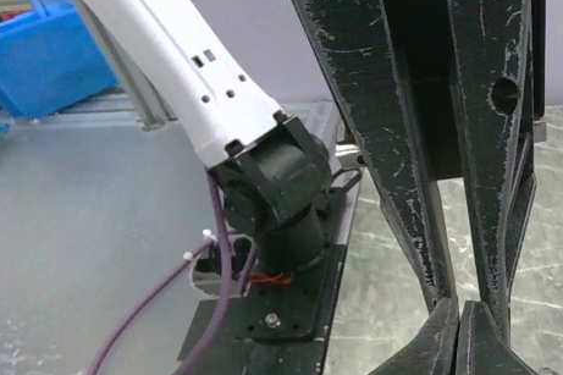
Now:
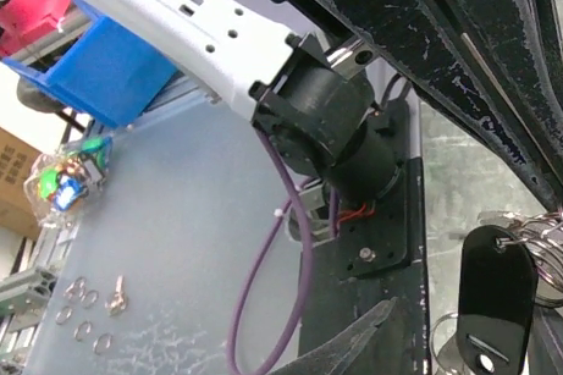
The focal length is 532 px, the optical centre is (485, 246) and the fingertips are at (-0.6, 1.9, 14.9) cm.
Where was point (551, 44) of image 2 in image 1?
[520, 205]
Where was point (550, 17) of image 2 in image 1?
[526, 186]
